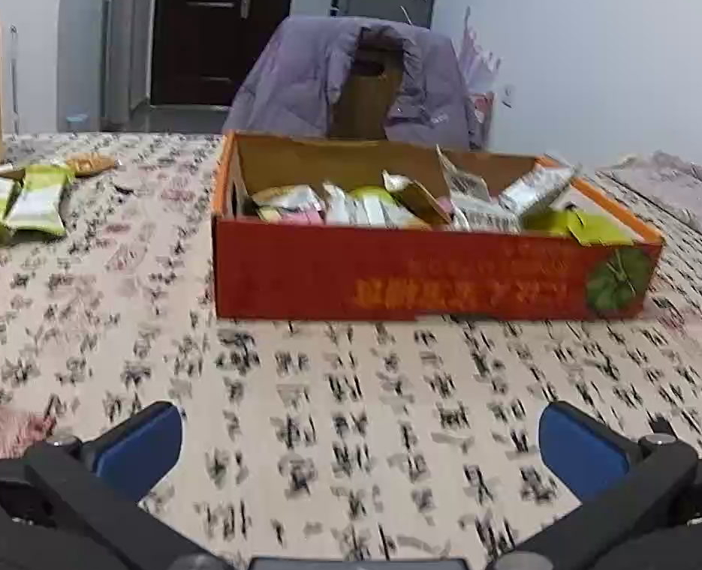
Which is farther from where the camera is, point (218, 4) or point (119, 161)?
point (218, 4)

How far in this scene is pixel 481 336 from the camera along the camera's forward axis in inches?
14.66

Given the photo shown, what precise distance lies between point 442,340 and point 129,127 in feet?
13.009

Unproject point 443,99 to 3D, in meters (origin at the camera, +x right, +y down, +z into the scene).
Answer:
(0.229, -0.462, 1.332)

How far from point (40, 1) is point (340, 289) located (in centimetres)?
276.4

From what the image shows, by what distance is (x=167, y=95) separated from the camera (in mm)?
4574

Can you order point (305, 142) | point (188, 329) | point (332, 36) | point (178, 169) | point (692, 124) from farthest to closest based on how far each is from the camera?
point (332, 36) → point (692, 124) → point (178, 169) → point (305, 142) → point (188, 329)

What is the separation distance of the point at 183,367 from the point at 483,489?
0.173 meters

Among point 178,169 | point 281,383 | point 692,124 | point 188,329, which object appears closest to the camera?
point 281,383

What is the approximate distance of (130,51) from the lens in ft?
12.599

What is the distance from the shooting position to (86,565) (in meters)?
0.055

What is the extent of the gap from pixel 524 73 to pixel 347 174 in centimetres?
163.8

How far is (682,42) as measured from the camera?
1.068m

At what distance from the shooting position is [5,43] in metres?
2.246

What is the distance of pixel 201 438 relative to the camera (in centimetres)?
25.7

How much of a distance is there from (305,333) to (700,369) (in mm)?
290

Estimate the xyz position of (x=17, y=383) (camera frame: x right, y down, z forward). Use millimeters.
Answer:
(-183, 55, 266)

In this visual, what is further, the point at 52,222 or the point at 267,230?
the point at 52,222

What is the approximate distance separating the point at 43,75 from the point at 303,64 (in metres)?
1.888

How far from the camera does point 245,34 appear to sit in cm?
447.2

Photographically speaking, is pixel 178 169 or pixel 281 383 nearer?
pixel 281 383

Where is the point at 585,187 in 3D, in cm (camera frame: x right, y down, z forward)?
(22.1, -9.2, 49.2)

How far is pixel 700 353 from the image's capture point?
0.375m
